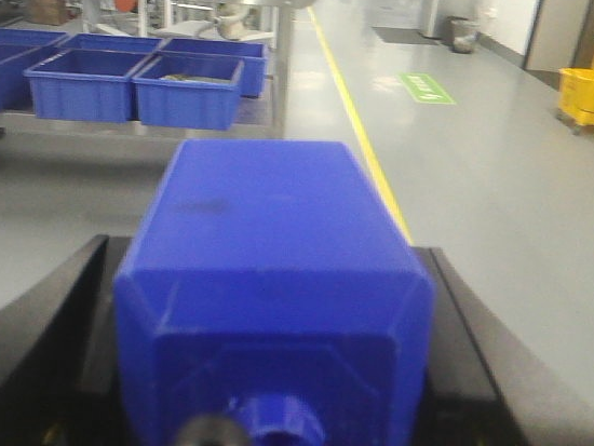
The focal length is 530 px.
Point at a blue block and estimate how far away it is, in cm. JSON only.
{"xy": [265, 208], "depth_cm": 9.3}
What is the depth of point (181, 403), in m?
0.07
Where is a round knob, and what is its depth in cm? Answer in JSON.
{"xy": [270, 419], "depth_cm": 6.8}
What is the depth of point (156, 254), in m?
0.08
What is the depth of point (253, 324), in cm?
6.8
